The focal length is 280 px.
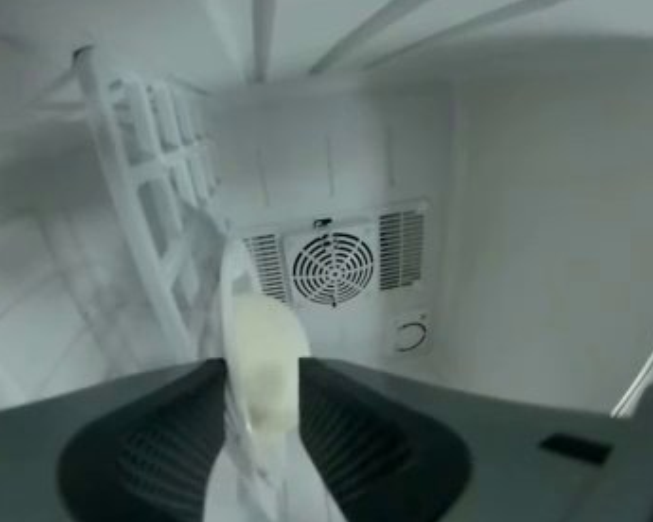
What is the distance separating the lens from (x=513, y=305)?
0.760 ft

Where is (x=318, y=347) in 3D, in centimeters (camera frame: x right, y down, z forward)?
(-0.7, 10.1, 33.4)

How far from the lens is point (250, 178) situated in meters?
0.226

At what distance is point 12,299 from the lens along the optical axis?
0.129 m

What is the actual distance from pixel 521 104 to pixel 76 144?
0.353 m

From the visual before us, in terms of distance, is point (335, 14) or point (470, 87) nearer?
point (335, 14)

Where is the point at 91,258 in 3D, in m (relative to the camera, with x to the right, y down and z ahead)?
(-0.225, 0.004, 0.220)

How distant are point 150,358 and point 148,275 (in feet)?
0.967

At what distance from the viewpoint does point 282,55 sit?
0.102 meters

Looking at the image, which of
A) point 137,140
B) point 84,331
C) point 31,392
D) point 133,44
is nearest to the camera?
point 133,44

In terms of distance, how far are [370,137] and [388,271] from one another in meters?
0.138

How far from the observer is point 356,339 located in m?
0.340

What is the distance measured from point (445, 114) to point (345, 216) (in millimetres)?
131

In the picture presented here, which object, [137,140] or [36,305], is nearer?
[137,140]

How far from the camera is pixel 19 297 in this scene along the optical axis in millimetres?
137

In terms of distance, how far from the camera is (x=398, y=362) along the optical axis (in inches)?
14.64

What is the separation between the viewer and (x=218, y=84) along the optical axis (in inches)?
5.46

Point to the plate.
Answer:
(264, 347)
